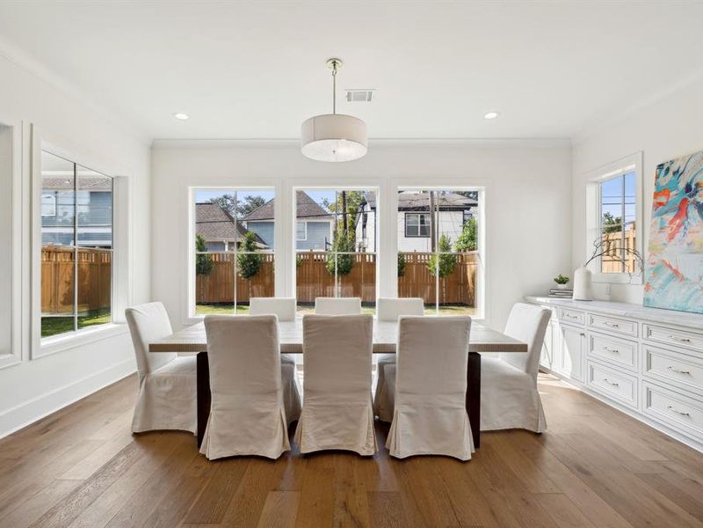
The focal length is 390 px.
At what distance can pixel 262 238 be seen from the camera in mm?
4826

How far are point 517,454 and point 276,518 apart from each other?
1543mm

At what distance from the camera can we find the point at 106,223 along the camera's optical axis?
407cm

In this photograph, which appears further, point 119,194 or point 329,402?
point 119,194

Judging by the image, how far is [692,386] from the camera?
2546 mm

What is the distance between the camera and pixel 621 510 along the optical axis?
1.91m

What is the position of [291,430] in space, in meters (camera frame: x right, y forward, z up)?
(-0.43, 2.79, -1.20)

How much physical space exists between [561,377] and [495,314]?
966mm

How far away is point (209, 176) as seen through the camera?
4.74m

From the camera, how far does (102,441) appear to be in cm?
259

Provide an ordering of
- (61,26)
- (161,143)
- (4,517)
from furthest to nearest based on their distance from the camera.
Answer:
1. (161,143)
2. (61,26)
3. (4,517)

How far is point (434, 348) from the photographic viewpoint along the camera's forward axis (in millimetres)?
2333

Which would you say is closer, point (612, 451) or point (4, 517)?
point (4, 517)

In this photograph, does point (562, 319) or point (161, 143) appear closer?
point (562, 319)

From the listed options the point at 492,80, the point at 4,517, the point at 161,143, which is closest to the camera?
the point at 4,517

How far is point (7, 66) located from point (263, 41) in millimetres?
1830

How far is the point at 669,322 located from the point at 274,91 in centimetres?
346

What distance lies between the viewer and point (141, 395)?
273cm

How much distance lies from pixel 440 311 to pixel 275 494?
130 inches

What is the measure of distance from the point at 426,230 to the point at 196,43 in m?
3.18

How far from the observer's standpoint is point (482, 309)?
4751 mm

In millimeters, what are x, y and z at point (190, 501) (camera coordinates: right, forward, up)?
(-812, 1943, -1192)

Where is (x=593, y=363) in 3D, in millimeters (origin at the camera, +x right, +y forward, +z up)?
(2176, 3520, -898)
